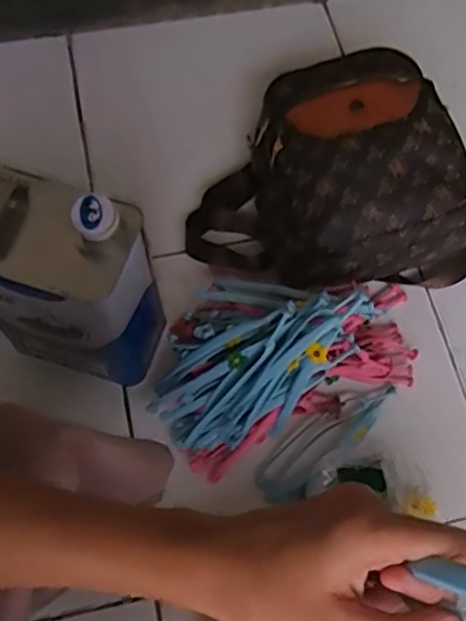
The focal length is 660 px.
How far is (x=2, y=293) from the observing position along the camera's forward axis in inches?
24.09

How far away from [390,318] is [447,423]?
0.14m

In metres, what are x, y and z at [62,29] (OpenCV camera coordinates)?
(-0.246, -0.405, 0.965)

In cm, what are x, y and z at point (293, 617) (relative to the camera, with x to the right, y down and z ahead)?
(2.4, 12.1, 25.4)

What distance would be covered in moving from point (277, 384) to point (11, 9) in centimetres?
65.6

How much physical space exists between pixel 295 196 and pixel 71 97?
48.1 cm

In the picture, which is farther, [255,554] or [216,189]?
[216,189]

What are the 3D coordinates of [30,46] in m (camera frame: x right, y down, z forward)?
(-0.293, -0.383, 0.973)

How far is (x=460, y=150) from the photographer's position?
723 millimetres

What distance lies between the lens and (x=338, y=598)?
0.25 meters

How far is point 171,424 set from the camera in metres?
0.73

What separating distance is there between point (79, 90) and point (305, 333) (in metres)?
0.60

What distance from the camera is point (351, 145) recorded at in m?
0.73

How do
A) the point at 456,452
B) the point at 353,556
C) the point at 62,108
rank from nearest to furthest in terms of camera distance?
the point at 353,556, the point at 456,452, the point at 62,108

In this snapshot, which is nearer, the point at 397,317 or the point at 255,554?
the point at 255,554

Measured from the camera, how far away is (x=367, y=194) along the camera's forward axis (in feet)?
2.35

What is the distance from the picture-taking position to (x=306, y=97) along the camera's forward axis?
0.78 metres

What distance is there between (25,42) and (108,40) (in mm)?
117

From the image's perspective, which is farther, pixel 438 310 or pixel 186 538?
pixel 438 310

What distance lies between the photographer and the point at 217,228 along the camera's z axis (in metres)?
0.85

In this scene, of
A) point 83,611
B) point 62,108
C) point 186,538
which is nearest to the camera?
point 186,538

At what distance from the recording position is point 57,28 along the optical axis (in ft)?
3.16

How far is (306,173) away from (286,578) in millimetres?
550
